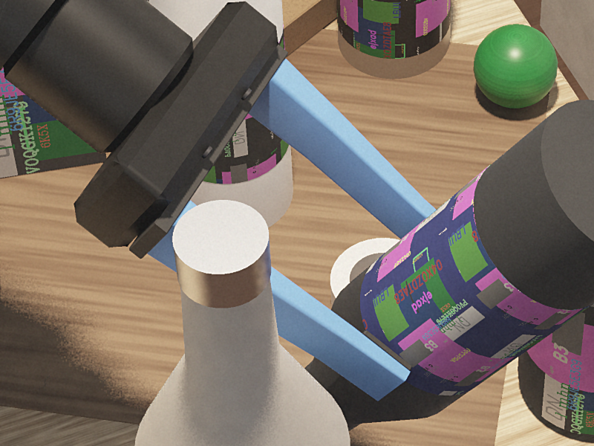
Query: Say which is nearer to the lens: the ball or the bottle at (x=480, y=274). Answer in JSON.
Result: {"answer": "bottle"}
Query: The ball — how wide is it in reality? Give it in centimeters. Answer in JSON.
Result: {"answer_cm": 4.2}
